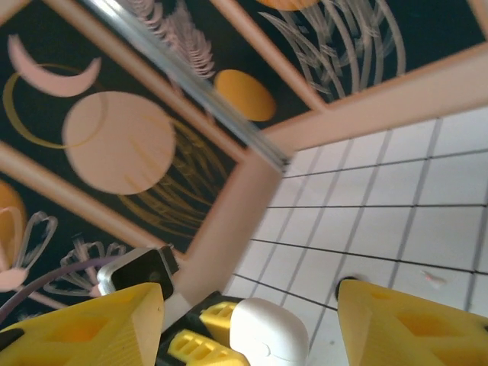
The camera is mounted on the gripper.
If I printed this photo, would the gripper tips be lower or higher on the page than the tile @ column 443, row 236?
lower
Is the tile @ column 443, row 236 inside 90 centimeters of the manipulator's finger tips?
yes
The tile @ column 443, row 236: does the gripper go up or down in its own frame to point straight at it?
down
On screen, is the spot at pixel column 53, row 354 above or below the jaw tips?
below
